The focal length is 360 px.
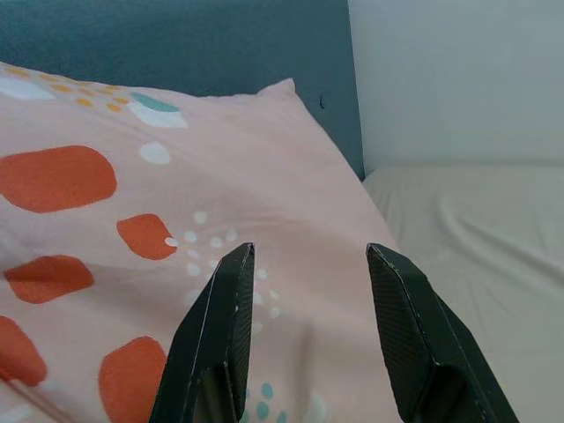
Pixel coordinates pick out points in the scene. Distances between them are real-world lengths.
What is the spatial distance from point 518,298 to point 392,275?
44.3 cm

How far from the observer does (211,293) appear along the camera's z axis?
0.083 meters

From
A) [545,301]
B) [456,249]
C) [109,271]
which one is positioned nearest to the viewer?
[109,271]

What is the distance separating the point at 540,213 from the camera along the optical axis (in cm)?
52.9

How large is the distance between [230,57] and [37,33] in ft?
0.858

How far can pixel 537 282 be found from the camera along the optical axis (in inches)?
17.48

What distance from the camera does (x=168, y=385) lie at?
0.064m

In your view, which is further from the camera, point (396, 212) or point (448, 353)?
point (396, 212)

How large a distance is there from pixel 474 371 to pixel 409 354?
0.046ft

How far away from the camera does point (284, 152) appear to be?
304 mm

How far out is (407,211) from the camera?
24.22 inches

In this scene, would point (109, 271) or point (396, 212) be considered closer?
point (109, 271)

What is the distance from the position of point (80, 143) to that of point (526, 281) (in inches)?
19.98

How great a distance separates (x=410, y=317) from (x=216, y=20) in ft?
1.640

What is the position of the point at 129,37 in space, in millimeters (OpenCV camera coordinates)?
(-157, -173, 362)

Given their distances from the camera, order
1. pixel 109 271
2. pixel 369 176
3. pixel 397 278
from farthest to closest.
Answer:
1. pixel 369 176
2. pixel 109 271
3. pixel 397 278

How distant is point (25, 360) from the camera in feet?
0.434

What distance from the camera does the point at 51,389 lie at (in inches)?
5.21

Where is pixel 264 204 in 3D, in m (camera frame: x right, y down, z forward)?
(-0.012, -0.001, 0.222)

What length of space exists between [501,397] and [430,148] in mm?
846

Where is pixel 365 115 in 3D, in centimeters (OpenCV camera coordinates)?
(19.4, -21.7, 84.4)

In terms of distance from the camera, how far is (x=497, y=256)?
0.490 meters

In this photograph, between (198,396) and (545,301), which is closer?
(198,396)
